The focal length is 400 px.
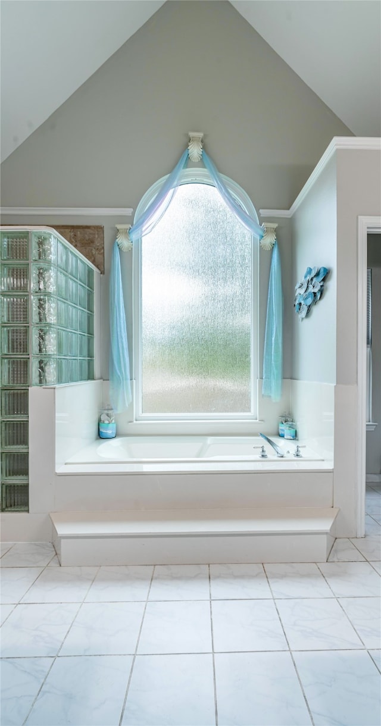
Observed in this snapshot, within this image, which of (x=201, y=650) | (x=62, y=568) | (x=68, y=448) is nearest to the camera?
(x=201, y=650)

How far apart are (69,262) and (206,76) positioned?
1.95m

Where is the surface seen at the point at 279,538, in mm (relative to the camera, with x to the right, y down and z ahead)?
(458, 901, 2051)

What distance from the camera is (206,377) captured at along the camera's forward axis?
10.9 ft

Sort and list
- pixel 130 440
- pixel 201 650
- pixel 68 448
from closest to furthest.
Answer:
1. pixel 201 650
2. pixel 68 448
3. pixel 130 440

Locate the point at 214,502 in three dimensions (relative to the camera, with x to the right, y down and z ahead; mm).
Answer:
(132, 783, 2238)

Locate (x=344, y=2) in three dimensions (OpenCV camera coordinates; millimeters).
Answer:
(963, -2260, 2496)

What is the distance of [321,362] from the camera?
252 centimetres

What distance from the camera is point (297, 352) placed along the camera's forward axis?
3.05 metres

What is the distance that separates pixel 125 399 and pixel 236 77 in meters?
2.69

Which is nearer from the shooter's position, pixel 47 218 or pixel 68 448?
pixel 68 448

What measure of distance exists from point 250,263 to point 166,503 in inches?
79.9

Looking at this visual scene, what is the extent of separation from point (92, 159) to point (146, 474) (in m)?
2.46

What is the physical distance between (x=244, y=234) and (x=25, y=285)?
1854 mm

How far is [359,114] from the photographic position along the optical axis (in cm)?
307

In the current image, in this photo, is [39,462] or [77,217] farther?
[77,217]

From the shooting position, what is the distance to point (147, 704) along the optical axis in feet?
3.96

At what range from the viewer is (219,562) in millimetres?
2037

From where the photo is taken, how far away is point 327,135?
10.4 ft

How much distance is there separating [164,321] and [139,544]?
1782 mm

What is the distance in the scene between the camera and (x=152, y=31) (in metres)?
3.12

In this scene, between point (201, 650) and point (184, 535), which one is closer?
point (201, 650)

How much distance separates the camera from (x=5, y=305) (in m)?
2.20
